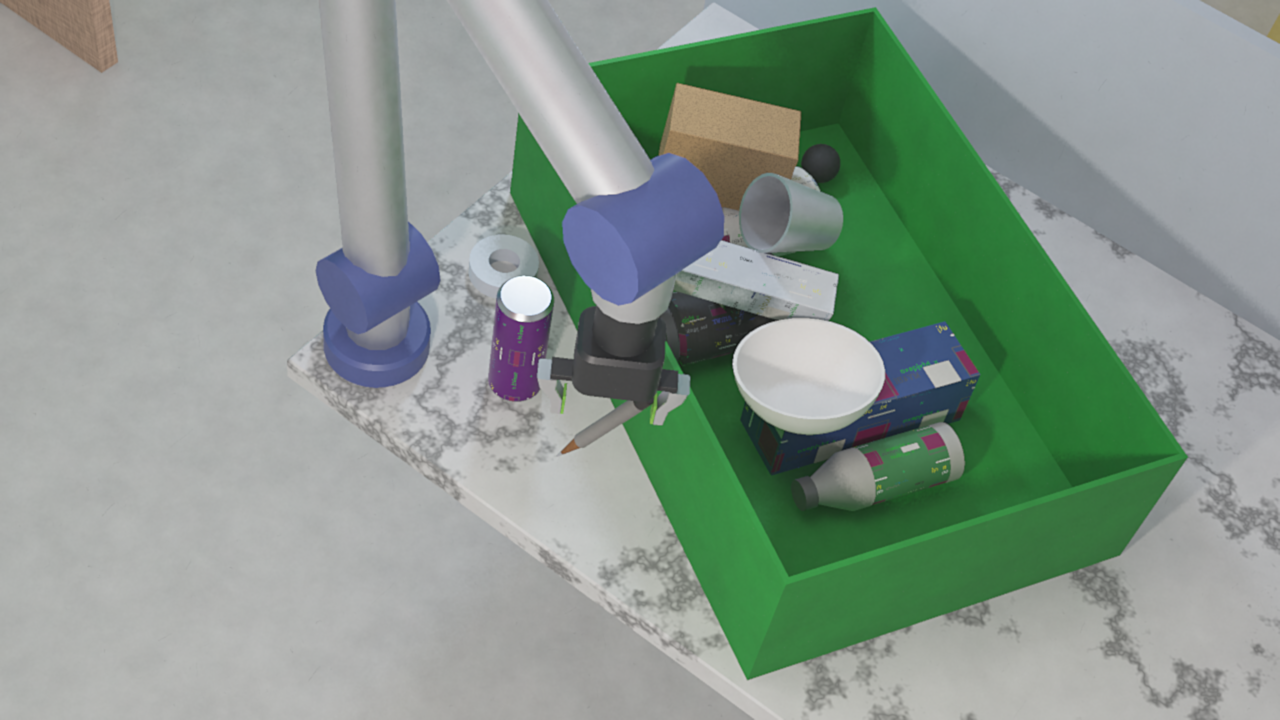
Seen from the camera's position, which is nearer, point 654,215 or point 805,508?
point 654,215

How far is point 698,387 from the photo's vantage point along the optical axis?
1696 millimetres

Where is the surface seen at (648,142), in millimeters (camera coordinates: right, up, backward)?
(9, 232, -1839)

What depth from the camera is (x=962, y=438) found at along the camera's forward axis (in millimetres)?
1702

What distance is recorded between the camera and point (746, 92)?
1838 mm

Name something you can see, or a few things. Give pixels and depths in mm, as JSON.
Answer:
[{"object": "cup", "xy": [774, 216], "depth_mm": 1667}, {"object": "bowl", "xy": [808, 374], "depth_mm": 1621}]

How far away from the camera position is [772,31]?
1.777 metres

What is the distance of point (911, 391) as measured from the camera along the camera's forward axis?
1.632 m

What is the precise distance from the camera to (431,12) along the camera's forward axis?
2947 mm

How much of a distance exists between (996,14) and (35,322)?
1427mm

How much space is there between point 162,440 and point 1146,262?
1318 millimetres

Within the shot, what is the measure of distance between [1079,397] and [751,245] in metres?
0.343

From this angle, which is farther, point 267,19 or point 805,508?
point 267,19

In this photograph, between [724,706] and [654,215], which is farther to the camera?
[724,706]

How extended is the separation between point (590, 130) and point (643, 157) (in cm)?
4.3

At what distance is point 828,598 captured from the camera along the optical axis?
143.7 centimetres

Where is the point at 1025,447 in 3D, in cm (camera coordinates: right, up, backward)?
(38.2, -8.7, -170.5)

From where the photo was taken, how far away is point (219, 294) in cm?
252.5
